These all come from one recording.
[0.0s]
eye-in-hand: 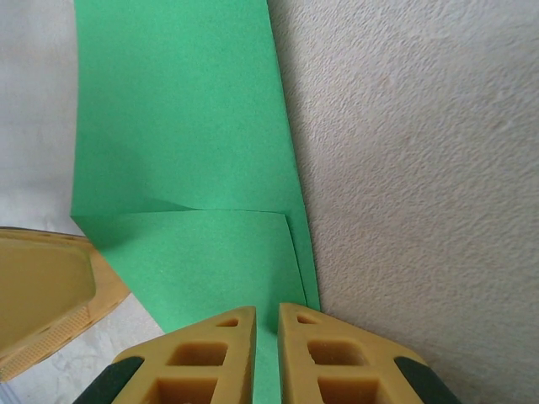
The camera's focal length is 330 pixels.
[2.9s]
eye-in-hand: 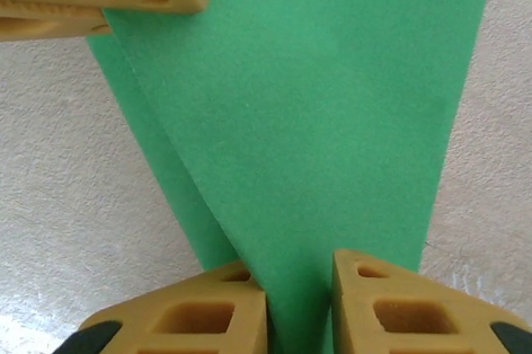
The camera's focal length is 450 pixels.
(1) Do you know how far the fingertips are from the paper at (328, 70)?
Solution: About 4.4 cm straight-line.
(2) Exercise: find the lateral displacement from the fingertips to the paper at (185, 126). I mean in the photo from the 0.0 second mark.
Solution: My estimate is 2.5 cm left.
